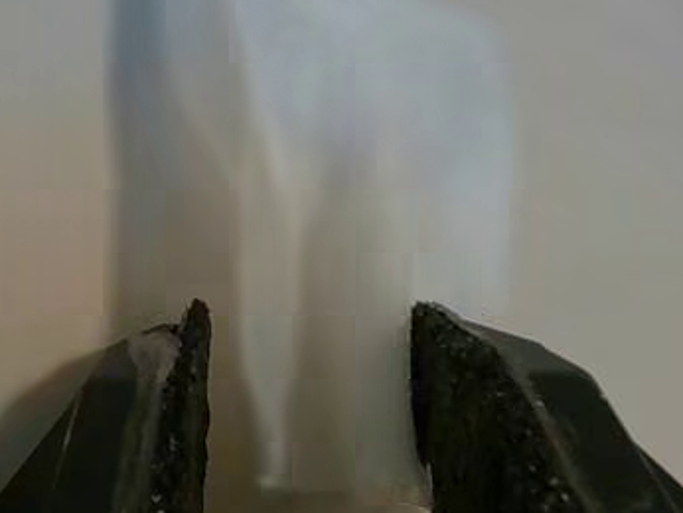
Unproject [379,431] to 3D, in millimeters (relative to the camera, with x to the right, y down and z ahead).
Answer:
(4, 21, 99)

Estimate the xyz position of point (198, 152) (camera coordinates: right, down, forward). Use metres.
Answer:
(-0.020, -0.015, 0.112)

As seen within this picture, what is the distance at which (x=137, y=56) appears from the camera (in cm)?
11.6

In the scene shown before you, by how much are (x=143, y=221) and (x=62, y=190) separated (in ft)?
0.039

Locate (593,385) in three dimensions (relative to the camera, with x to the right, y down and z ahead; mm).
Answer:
(22, 12, 76)

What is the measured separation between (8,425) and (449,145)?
0.074 m

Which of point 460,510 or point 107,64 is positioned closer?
point 460,510

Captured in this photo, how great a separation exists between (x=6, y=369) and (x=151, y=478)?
38 millimetres

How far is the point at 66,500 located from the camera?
0.063 metres

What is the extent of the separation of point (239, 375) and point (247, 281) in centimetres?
1.3

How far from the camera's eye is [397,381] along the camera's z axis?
0.102m

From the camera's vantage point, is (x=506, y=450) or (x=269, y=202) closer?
(x=506, y=450)

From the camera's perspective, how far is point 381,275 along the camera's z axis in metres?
0.109

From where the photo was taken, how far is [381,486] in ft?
0.322

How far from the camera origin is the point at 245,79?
11.6cm

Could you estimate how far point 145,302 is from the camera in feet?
0.343

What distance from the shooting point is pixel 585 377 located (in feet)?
0.254

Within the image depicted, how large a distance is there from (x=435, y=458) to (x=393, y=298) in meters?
0.025

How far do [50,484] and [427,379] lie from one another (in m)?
0.044

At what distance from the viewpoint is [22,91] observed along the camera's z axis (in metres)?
0.109

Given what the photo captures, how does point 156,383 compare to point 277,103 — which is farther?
point 277,103
